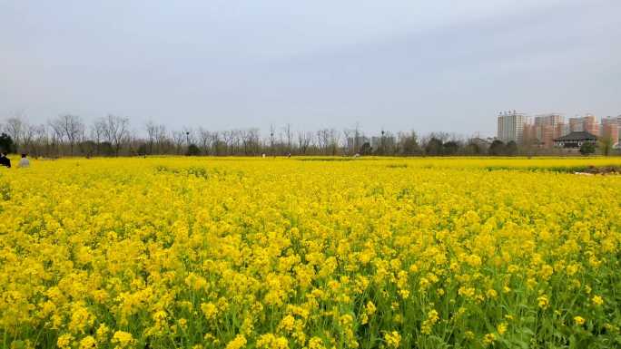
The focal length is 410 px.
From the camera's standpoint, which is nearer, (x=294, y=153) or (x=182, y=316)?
(x=182, y=316)

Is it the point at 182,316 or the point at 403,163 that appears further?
the point at 403,163

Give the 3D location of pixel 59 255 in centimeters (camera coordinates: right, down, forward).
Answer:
(-255, 82, 416)

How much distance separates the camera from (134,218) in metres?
6.43

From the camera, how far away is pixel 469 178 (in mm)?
14562

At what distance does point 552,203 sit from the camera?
8094 mm

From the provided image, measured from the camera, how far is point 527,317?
141 inches

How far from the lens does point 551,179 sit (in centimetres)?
1388

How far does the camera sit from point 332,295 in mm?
3648

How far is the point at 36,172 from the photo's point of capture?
14727 millimetres

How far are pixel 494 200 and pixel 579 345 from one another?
5423 millimetres

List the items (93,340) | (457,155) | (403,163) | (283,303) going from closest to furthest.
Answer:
1. (93,340)
2. (283,303)
3. (403,163)
4. (457,155)

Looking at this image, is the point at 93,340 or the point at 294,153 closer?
the point at 93,340

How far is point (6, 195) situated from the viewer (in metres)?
10.7

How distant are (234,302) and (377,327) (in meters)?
1.35

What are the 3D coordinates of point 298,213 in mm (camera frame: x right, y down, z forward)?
(-202, 643, 6730)

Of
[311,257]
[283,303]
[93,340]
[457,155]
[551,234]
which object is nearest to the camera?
[93,340]

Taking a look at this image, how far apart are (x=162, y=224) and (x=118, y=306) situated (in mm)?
3135

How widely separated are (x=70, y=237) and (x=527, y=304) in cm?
519

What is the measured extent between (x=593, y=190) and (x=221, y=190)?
9.44 metres

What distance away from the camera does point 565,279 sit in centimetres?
467

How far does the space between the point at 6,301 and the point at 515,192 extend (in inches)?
393

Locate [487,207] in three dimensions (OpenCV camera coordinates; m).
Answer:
(3.34, 0.62, 7.70)
